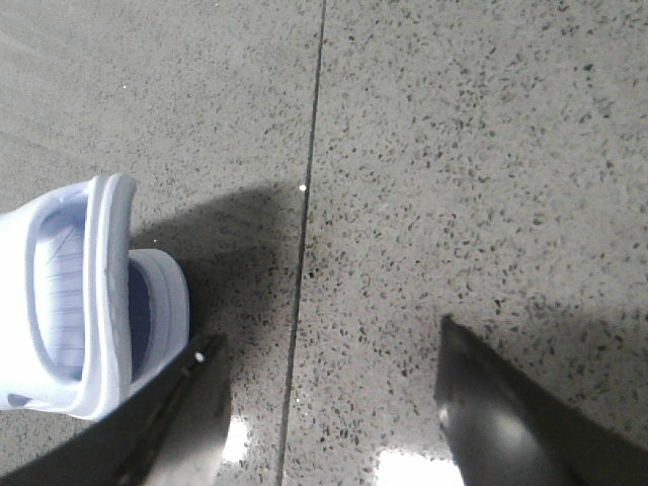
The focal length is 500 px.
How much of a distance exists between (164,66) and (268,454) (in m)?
0.274

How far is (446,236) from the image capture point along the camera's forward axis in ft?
0.618

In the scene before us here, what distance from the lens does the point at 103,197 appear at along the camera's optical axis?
0.597ft

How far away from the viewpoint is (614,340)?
14.7cm

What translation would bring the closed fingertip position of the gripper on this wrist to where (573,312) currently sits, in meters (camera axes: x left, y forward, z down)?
(-0.075, 0.039, -0.007)

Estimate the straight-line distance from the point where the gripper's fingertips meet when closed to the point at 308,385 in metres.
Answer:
0.096

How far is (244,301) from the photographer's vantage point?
0.243m

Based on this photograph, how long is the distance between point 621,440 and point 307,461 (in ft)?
0.491

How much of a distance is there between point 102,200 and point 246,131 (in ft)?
0.378

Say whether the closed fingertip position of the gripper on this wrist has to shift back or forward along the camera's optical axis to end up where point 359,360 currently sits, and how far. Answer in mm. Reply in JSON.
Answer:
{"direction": "forward", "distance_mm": 79}

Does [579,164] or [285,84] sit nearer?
[579,164]

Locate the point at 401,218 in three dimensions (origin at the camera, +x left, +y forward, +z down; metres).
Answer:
(-0.033, 0.203, -0.005)

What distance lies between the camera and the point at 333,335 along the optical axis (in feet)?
0.677

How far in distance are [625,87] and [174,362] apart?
16.3 cm

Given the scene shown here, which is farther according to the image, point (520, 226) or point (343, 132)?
point (343, 132)

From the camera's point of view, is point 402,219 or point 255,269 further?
point 255,269

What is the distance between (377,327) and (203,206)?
0.448 ft

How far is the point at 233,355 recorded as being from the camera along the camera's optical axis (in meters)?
0.238

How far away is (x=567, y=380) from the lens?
15.2 centimetres

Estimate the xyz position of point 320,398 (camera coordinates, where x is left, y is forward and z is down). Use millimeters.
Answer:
(0, 202, 68)

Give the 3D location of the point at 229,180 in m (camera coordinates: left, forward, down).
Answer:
(0.051, 0.277, -0.028)

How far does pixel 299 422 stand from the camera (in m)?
0.205

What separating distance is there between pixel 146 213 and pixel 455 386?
0.261 metres

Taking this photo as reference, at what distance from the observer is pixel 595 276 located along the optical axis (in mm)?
155

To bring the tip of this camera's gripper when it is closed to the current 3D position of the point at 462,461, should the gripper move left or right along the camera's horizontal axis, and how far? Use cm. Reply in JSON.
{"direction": "right", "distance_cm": 2.5}

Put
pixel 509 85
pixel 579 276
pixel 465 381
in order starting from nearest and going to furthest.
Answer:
1. pixel 465 381
2. pixel 579 276
3. pixel 509 85

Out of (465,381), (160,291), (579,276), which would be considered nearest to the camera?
(465,381)
